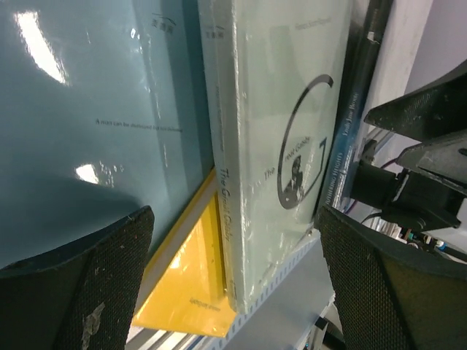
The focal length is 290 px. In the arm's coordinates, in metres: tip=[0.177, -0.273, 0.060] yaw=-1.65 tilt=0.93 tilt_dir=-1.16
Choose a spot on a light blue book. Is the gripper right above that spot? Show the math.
Light blue book: pixel (106, 135)
Going straight down, the gripper lands at: (187, 188)
Error right in the picture ≈ -0.041 m
Error up in the picture ≈ 0.045 m
Picture right, in the arm's axes = (cos(yaw), sin(yaw)) = (cos(-1.65), sin(-1.65)) = (-0.079, -0.997)
Picture up, in the arm's axes = (-sin(yaw), cos(yaw)) = (0.997, -0.079)
Move = error right × picture right + error up × picture up = -0.041 × (-0.079, -0.997) + 0.045 × (0.997, -0.079) = (0.048, 0.037) m
New position = tip + move = (0.177, -0.273) + (0.048, 0.037) = (0.225, -0.236) m
Length of the move = √(0.048² + 0.037²) = 0.061 m
Lined up (within 0.02 m)? 0.061 ≥ 0.02, so no
